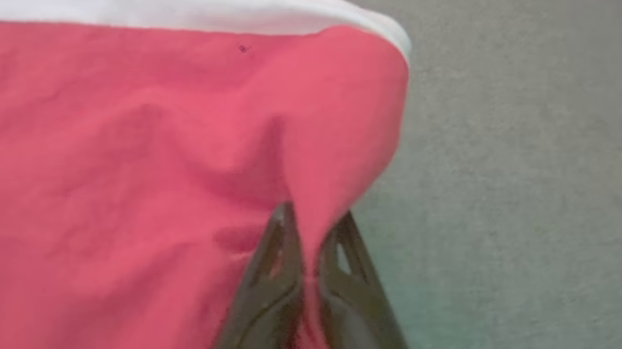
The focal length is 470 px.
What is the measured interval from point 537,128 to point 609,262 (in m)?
0.068

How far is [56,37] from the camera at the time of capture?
0.198 meters

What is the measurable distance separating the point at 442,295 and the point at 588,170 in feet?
0.334

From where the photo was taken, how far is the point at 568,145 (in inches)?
8.88

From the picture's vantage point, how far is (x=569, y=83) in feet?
0.811

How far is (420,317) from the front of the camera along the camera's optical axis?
172 mm

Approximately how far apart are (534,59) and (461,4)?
0.165ft

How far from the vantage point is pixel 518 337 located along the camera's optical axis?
0.175 m

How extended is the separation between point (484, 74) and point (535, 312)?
0.119 metres

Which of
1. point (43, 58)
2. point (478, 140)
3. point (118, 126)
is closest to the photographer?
point (118, 126)

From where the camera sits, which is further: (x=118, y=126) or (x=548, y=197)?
(x=548, y=197)

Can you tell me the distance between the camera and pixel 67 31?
19.6 cm

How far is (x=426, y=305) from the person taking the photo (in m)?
0.175

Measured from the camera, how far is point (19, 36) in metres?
0.199

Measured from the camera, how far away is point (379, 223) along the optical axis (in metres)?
0.188

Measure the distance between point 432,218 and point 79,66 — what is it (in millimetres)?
158

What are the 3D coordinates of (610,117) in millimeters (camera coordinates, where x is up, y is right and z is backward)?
(29, 153, -241)

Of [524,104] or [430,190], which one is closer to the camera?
[430,190]

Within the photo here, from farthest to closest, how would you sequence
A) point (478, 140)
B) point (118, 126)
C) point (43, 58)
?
point (478, 140)
point (43, 58)
point (118, 126)

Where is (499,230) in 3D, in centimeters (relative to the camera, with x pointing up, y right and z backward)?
(-2.3, 7.8, -19.6)

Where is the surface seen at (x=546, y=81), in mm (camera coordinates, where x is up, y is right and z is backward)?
(49, 122, -246)

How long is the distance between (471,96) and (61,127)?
182 mm
